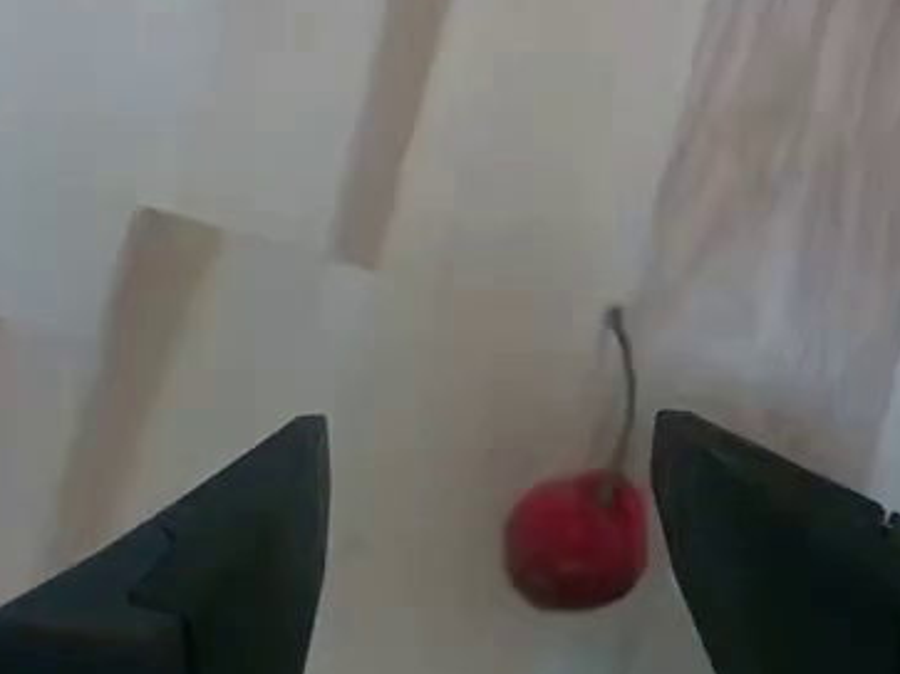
Compared with the jaws, is the red cherry on the left or the right?
Answer: Right.
I want to know how far the red cherry is from the camera.
Answer: 0.125 m.
From what the wrist cam shows, up or down to be dead-on the red cherry?
Answer: Down.
